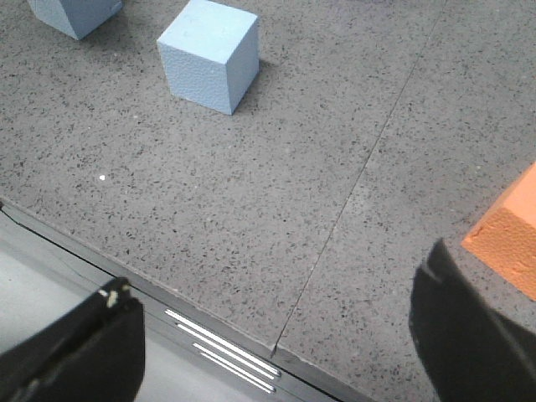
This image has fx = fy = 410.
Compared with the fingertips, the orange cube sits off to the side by 0.146 meters to the right.
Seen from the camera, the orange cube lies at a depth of 0.264 meters.
